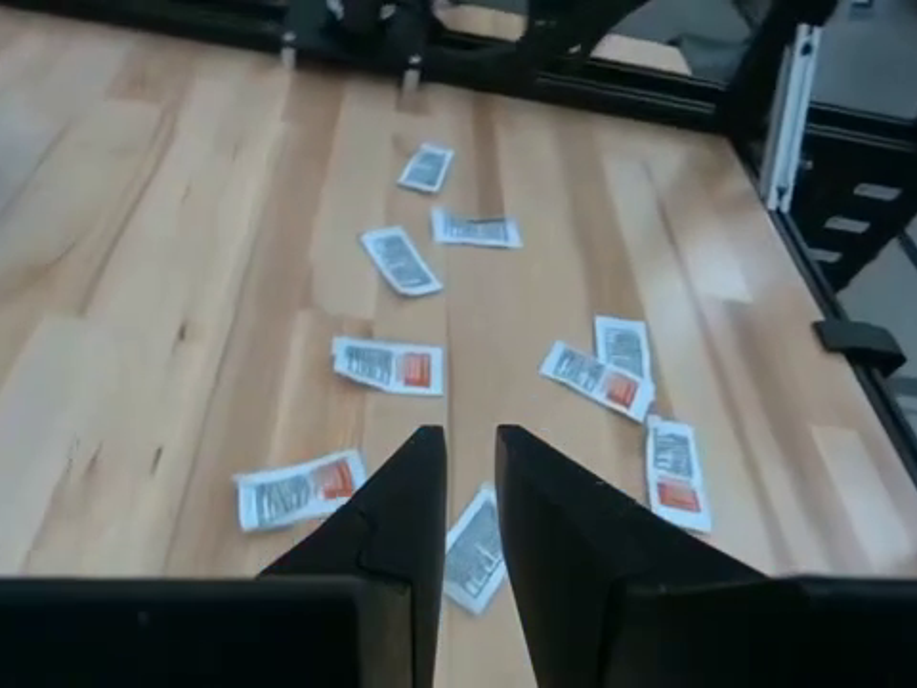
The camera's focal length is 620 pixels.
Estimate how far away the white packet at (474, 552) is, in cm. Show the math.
Physical span ≈ 5.3 cm
Edge pixels: (474, 497), (474, 614)
Span in the image = 614 - 497 = 117 px
Distance = focal length * physical span / span in the image = 620 * 5.3 / 117 = 28.1 cm
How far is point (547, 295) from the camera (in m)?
0.400
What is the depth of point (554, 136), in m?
0.530
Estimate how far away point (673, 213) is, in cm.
48.6
